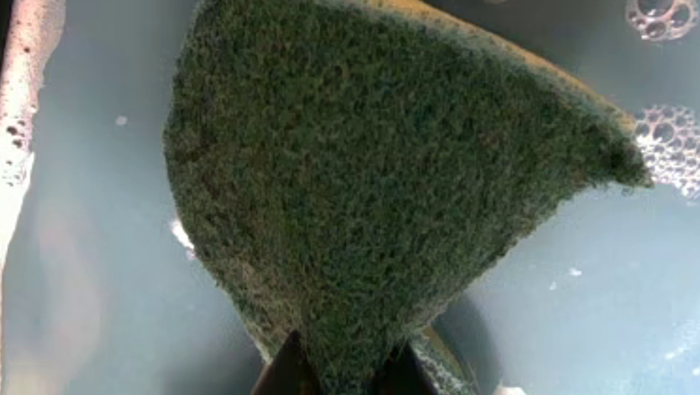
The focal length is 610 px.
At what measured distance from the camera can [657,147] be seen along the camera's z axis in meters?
0.110

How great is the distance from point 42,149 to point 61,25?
23 mm

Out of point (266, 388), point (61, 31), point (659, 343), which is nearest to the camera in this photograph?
point (266, 388)

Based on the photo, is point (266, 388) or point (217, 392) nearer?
point (266, 388)

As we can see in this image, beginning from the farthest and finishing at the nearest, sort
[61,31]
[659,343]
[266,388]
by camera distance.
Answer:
[659,343], [61,31], [266,388]

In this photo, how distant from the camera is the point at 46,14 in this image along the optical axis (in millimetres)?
100

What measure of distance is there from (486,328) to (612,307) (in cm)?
2.5

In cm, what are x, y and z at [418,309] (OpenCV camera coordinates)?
(0.9, 1.5, 8.3)

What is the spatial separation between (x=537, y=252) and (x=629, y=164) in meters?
0.036

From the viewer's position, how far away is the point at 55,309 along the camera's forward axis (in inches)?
4.75

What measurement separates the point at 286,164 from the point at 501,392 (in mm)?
77

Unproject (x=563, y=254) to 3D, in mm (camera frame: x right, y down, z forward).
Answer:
(41, 11, 118)

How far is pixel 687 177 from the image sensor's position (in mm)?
113

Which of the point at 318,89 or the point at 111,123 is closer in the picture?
the point at 318,89

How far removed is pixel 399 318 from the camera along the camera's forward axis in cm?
8.2

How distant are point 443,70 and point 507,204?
0.020m

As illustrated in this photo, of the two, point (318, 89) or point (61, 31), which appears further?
point (61, 31)

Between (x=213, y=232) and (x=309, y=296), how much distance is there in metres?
0.019

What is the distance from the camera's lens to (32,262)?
0.383ft

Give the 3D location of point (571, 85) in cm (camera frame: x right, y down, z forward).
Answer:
(3.1, -1.6, 8.4)

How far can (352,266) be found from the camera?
0.081 metres

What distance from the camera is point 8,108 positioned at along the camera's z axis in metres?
0.106

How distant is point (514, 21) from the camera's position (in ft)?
0.333
